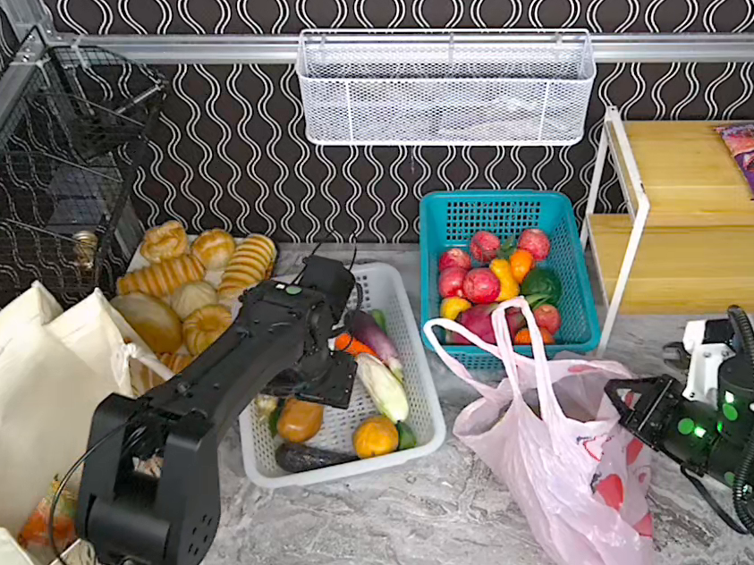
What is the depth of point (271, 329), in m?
0.628
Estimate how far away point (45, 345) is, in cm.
76.8
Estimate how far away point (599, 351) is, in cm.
100.2
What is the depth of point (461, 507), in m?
0.923
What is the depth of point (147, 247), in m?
1.167
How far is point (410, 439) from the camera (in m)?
0.940
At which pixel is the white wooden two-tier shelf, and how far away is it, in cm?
(687, 216), 80.5 cm
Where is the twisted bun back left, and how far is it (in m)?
(163, 240), 1.180 m
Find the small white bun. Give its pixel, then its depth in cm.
(188, 298), 109.1 cm
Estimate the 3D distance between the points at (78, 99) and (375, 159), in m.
0.462
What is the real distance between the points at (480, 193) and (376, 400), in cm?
43.1
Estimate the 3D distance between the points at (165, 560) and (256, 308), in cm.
25.0
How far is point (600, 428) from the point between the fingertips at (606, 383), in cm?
6.0
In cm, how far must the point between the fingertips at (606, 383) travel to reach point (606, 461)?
10.6
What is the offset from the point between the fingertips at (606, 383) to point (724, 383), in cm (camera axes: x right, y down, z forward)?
4.2, -1.8, -19.3
